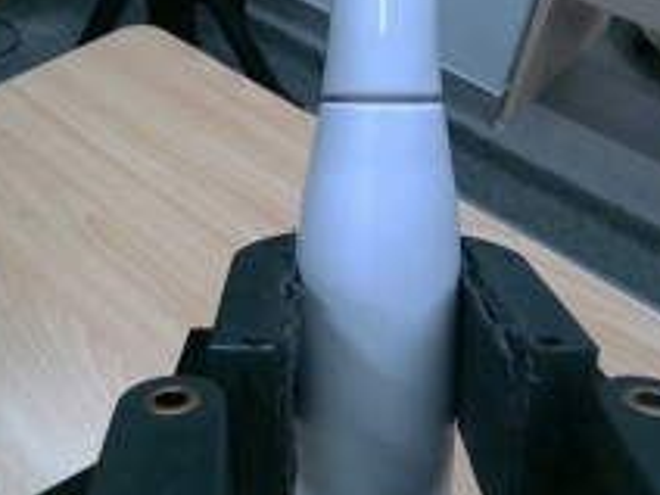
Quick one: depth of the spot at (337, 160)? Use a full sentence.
The camera sees the spot at (337, 160) at a depth of 8.8 cm.
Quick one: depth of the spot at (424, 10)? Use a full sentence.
The camera sees the spot at (424, 10) at a depth of 8.7 cm.
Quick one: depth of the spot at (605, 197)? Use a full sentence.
The camera sees the spot at (605, 197) at a depth of 138.6 cm.
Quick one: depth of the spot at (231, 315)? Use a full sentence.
The camera sees the spot at (231, 315) at a depth of 8.0 cm.
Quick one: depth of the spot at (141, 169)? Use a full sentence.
The camera sees the spot at (141, 169) at a depth of 45.6 cm.
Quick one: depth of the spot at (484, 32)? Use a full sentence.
The camera sees the spot at (484, 32) at a depth of 142.2 cm.
